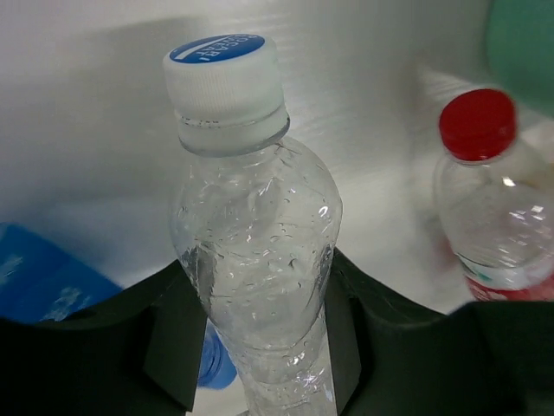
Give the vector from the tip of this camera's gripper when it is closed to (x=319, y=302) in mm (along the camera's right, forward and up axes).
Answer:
(22, -22, -17)

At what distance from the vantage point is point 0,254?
11.3cm

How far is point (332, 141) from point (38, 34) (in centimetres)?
12.9

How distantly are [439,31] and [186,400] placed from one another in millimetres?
186

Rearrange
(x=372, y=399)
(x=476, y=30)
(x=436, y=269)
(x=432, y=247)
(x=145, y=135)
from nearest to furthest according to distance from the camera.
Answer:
(x=372, y=399)
(x=145, y=135)
(x=476, y=30)
(x=432, y=247)
(x=436, y=269)

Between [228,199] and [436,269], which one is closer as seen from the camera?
[228,199]

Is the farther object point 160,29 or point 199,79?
point 160,29

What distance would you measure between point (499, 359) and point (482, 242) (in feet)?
0.679

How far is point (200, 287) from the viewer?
11.2cm

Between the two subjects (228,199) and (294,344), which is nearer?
(228,199)

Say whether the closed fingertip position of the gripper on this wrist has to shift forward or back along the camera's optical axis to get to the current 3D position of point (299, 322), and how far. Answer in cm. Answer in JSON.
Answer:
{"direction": "back", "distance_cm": 2.4}

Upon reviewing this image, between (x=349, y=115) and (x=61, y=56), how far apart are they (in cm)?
12.5

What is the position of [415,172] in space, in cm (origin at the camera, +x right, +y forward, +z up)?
(8.6, 21.4, 2.3)

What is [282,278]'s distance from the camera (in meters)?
0.113

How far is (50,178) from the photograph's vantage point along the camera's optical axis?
0.141 meters

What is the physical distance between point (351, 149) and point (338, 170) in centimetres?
1.4

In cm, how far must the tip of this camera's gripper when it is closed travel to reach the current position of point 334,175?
6.9

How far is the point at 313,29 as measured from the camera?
14.1cm

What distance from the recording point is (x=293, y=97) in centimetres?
15.6

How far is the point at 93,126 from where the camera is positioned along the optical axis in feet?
0.442

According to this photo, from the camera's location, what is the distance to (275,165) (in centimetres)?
10.6

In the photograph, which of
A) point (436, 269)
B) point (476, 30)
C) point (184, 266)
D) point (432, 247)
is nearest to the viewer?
point (184, 266)

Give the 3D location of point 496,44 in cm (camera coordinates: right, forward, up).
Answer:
(10.5, 16.2, 7.9)

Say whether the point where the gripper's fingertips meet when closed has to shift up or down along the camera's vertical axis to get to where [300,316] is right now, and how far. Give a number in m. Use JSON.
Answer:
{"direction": "down", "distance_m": 0.021}

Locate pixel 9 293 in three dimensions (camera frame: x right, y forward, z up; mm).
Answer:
(-91, 113, -29)

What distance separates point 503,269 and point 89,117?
0.240 meters

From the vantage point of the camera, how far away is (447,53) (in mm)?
170
